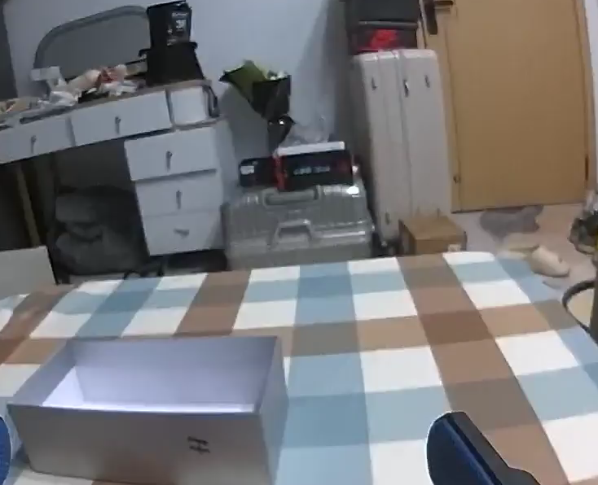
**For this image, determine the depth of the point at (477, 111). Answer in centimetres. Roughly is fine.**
217 cm.

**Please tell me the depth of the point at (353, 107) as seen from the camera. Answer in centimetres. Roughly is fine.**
192 cm.

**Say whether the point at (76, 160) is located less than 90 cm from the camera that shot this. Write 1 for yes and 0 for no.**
0

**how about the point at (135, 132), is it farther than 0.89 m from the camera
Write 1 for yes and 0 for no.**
1

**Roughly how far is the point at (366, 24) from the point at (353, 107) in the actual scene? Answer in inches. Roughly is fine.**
14 in.

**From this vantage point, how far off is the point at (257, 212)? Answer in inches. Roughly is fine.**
63 in.

